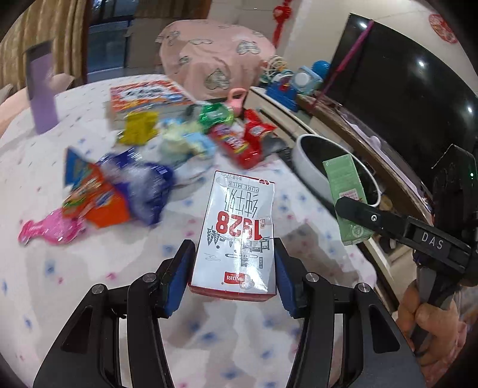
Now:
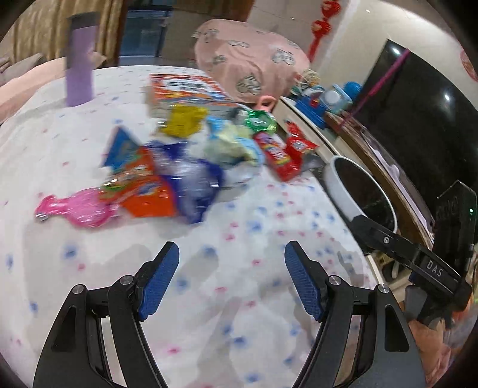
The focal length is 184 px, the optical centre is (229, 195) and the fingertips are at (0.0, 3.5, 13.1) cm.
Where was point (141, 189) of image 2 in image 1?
[99, 200]
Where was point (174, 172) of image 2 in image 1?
[124, 179]
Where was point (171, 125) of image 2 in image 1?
[128, 134]
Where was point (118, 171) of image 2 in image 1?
[76, 187]
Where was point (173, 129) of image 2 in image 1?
[130, 138]
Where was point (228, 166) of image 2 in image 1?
[180, 164]
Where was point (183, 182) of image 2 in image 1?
[132, 187]
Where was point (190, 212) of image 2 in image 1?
[144, 215]
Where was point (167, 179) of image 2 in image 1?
[118, 187]
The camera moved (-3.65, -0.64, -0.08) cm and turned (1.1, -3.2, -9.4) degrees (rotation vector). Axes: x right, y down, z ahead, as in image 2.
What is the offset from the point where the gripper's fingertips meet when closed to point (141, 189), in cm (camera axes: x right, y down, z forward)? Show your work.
Match in image 1: (99, 200)
Lens distortion: too large to triangulate
Estimated depth ~ 14.4 cm
Right of the camera ~ -7.5 cm
Down from the camera ~ -0.5 cm
From the fingertips = (right, down, depth) - fingertips = (-7.5, -0.5, 14.4) - (0.0, 3.5, 13.1) = (-7.5, -4.0, 1.3) cm
Would the fingertips close on that exact spot? no
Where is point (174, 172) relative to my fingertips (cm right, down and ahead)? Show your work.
Match in image 1: (124, 179)
Lens distortion: too large to triangulate
Estimated depth ~ 14.9 cm
Right of the camera ~ -4.6 cm
Down from the camera ~ -1.9 cm
From the fingertips = (right, down, depth) - fingertips = (-4.6, -1.9, 14.9) - (0.0, 3.5, 13.1) = (-4.6, -5.4, 1.8) cm
Would the fingertips close on that exact spot? no
